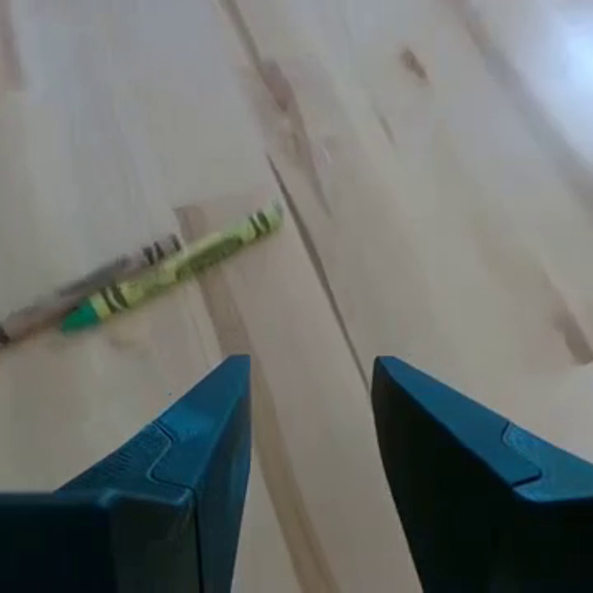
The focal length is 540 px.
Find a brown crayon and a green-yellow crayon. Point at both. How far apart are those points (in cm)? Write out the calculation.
Brown crayon: at (4, 331), depth ≈ 18.9 cm
Green-yellow crayon: at (129, 294), depth ≈ 19.7 cm
Gap in the image plane ≈ 4.4 cm
Depth gap = 19.7 − 18.9 = 0.8 cm
Total distance = √(gap in the image plane² + depth gap²) = √(4.4² + 0.8²) = 4.5 cm
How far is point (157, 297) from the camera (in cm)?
19.8
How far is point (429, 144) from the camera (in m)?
0.23
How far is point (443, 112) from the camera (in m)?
0.24
